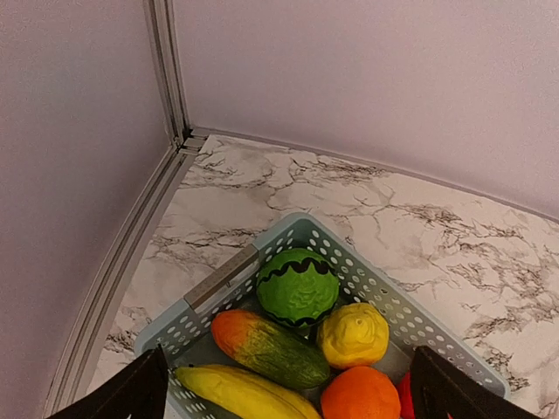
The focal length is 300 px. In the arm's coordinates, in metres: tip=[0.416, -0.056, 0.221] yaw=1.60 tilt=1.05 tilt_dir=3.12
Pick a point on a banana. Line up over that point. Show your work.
Banana: at (253, 397)
Going straight down, the gripper lands at: (272, 387)
Error right in the picture ≈ -0.016 m
Error up in the picture ≈ -0.011 m
Picture right, in the arm's axes = (cos(yaw), sin(yaw)) = (cos(1.60), sin(1.60)) = (-0.029, 1.000)
Picture up, in the arm's axes = (-sin(yaw), cos(yaw)) = (-1.000, -0.029)
Move = error right × picture right + error up × picture up = -0.016 × (-0.029, 1.000) + (-0.011) × (-1.000, -0.029) = (0.011, -0.016) m
Goal = tip + move = (0.416, -0.056) + (0.011, -0.016) = (0.427, -0.072) m
Distance to move = √(0.011² + (-0.016)²) = 0.019 m
Lined up before moving (within 0.02 m)? 0.019 < 0.02, so yes
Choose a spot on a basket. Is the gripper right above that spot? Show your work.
Basket: at (181, 329)
Going straight down, the gripper lands at: (272, 387)
Error right in the picture ≈ -0.085 m
Error up in the picture ≈ 0.047 m
Picture right, in the arm's axes = (cos(yaw), sin(yaw)) = (cos(1.60), sin(1.60)) = (-0.029, 1.000)
Picture up, in the arm's axes = (-sin(yaw), cos(yaw)) = (-1.000, -0.029)
Move = error right × picture right + error up × picture up = -0.085 × (-0.029, 1.000) + 0.047 × (-1.000, -0.029) = (-0.045, -0.086) m
Goal = tip + move = (0.416, -0.056) + (-0.045, -0.086) = (0.371, -0.142) m
Distance to move = √((-0.045)² + (-0.086)²) = 0.097 m
Lined up (within 0.02 m)? 0.097 ≥ 0.02, so no
